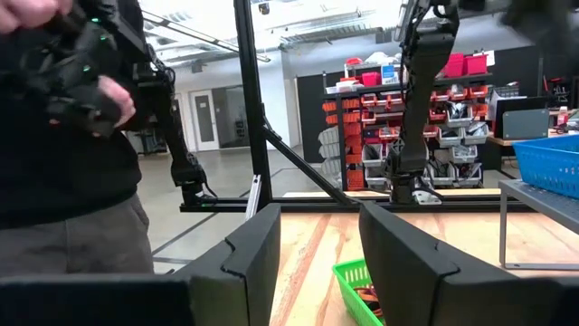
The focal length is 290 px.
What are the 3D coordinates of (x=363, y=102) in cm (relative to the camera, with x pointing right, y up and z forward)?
(57.1, 48.5, 232.0)

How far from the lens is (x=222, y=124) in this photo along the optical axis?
5.179 metres

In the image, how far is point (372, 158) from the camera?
8.043ft

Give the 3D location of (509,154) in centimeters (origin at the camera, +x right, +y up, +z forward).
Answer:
(264.1, 11.9, 351.9)

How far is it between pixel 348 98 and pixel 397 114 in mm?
508

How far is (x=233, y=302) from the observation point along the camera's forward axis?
51 millimetres

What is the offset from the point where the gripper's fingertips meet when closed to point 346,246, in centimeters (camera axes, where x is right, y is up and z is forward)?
(9.6, -14.1, 46.1)

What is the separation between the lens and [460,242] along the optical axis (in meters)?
0.536

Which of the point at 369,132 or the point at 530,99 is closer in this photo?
the point at 530,99

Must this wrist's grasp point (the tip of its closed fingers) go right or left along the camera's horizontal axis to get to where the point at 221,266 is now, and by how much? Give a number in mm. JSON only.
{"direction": "left", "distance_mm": 25}

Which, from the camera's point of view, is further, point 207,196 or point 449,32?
point 207,196

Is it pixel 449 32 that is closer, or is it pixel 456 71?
pixel 449 32

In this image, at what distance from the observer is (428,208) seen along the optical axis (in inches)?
27.15

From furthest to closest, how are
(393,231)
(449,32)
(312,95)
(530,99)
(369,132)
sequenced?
1. (312,95)
2. (369,132)
3. (530,99)
4. (449,32)
5. (393,231)

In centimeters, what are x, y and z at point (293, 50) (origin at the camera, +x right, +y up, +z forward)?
(4.6, 195.2, 503.3)

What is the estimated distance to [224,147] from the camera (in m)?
5.221

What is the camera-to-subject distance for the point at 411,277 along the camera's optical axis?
0.227ft

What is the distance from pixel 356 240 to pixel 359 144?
215.2 centimetres

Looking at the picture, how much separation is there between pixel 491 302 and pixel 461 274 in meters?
0.013

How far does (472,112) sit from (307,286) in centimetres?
202.6

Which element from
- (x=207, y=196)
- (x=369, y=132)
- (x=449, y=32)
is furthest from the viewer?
(x=369, y=132)

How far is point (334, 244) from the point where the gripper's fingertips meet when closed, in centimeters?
50.0

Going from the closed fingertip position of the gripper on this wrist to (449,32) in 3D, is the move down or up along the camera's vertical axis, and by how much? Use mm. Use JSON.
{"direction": "up", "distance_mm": 257}

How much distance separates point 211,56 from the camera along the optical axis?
504.8 centimetres

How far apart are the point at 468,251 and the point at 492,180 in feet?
11.025

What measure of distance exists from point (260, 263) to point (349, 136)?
8.938 ft

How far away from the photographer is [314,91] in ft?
14.922
